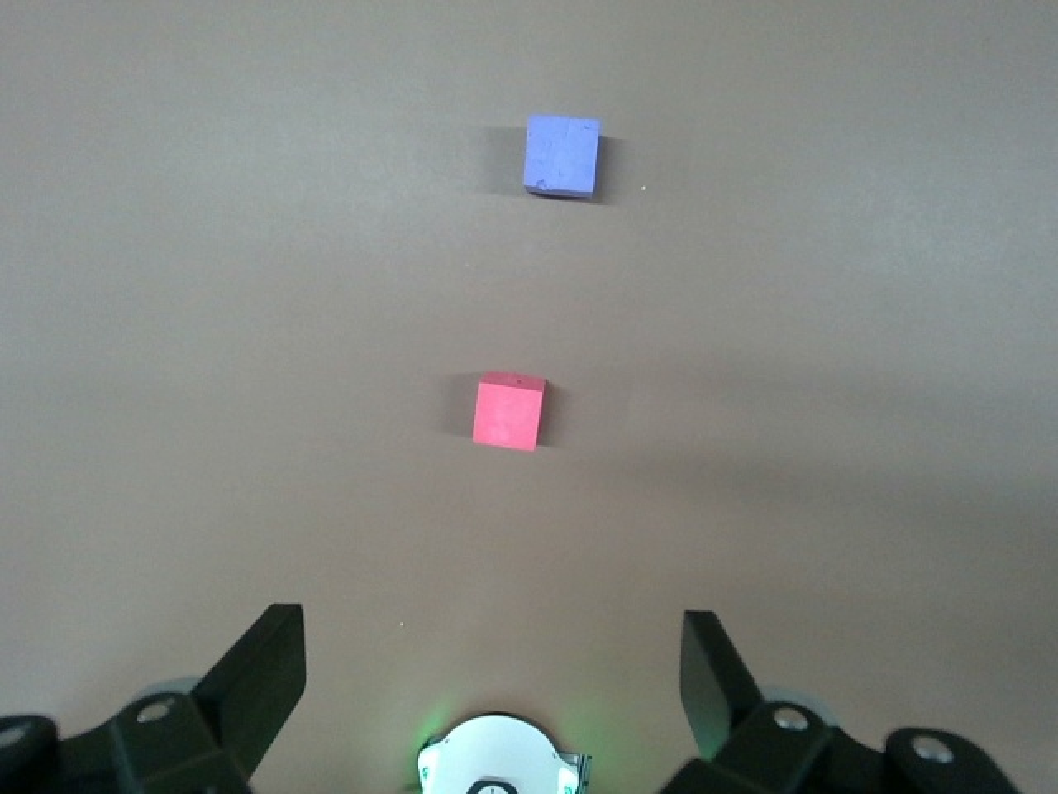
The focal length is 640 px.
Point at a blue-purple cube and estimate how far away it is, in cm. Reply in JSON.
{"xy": [559, 144], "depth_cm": 54.4}
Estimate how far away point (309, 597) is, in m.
0.724
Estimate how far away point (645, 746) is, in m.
0.747
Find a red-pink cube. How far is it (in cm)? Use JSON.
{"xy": [508, 396], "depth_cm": 59.9}
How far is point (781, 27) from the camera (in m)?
0.568
